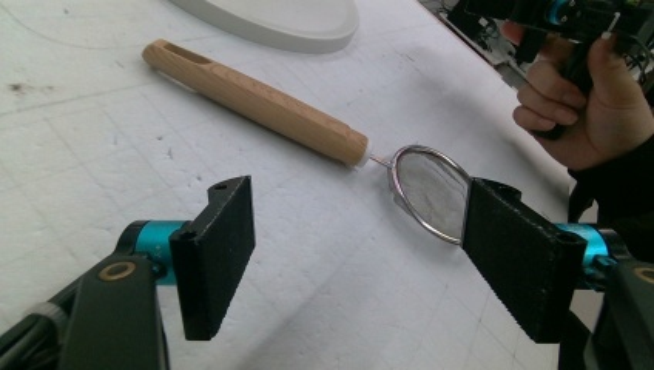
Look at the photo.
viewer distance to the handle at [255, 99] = 0.169 m
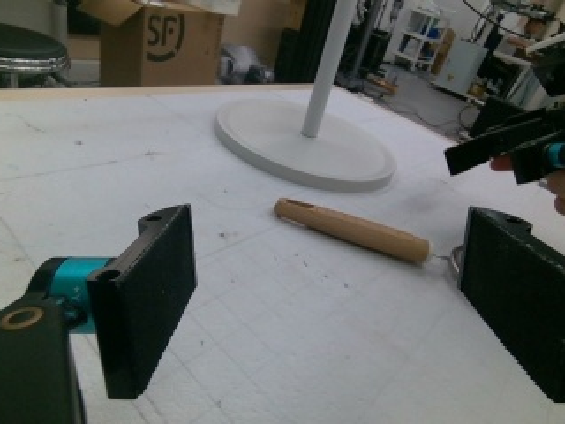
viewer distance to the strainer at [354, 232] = 0.288 m
